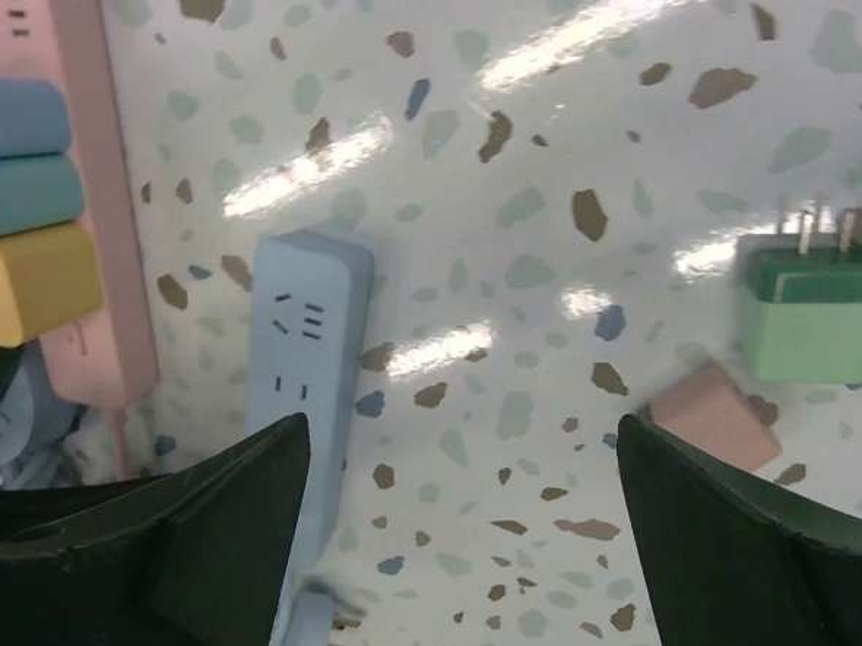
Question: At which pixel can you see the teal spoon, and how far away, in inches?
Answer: There isn't a teal spoon in this view.

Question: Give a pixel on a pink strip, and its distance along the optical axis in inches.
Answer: (84, 219), 10 inches

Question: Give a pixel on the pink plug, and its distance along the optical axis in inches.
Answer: (712, 417), 9 inches

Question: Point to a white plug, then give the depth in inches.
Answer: The camera can't see the white plug from here.

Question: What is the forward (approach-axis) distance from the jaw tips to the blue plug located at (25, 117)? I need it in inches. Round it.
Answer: around 5 inches

